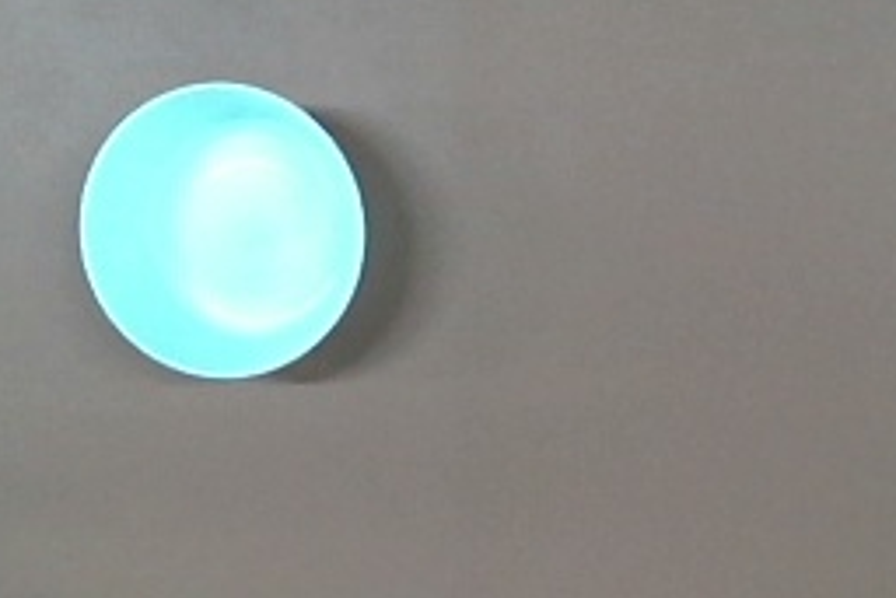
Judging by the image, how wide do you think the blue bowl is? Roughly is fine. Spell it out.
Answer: Five inches.
